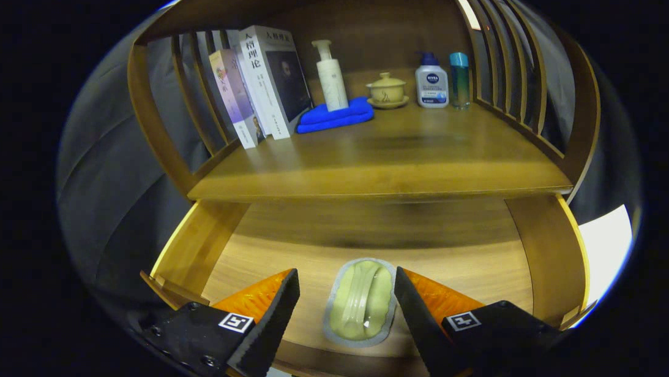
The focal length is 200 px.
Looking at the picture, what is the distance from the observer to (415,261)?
0.715 feet

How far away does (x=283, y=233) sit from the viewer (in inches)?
12.23

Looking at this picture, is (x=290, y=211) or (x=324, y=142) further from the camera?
(x=290, y=211)

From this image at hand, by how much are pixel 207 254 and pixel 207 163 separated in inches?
7.18

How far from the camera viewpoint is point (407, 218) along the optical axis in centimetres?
27.6

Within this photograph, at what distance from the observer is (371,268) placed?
20.0 centimetres

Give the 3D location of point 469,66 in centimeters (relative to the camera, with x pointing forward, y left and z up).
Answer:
(29.1, -29.8, 32.6)

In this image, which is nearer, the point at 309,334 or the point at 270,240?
the point at 309,334

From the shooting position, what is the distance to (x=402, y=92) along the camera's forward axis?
333mm

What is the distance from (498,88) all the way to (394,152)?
0.275 metres

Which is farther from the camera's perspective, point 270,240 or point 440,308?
point 270,240

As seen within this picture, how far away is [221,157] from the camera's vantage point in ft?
1.119

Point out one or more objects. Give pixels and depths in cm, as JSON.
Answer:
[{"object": "pulled-out drawer", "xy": [375, 254], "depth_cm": 24.3}, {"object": "blue pump", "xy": [431, 82], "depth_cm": 29.2}, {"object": "pale green packet", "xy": [360, 301], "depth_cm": 17.0}, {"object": "small yellow lidded cup", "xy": [387, 91], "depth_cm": 32.5}, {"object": "white pump bottle", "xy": [331, 75], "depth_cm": 31.7}, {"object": "slim teal bottle", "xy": [459, 80], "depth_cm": 27.2}]

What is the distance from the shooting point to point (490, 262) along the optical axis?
18.0 centimetres

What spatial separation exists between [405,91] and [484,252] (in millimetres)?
396

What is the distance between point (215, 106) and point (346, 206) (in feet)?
1.105

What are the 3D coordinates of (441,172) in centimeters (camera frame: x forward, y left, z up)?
(17.2, -10.2, 1.8)

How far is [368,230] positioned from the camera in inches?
10.94
